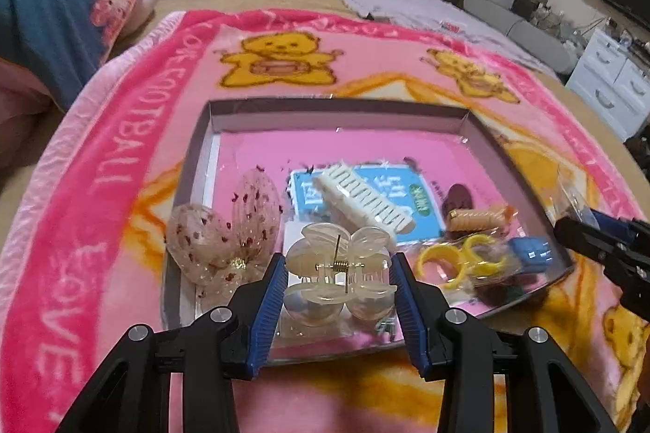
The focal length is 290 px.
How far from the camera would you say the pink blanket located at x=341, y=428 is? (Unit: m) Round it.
Looks like 0.12 m.
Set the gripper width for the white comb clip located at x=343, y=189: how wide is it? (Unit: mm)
It's about 27 mm across.
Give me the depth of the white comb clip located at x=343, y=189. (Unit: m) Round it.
That's 0.19 m.
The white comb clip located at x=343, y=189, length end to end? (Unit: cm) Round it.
That's around 7 cm.
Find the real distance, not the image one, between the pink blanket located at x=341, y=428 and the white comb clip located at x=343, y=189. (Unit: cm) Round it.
About 15 cm, straight-line.
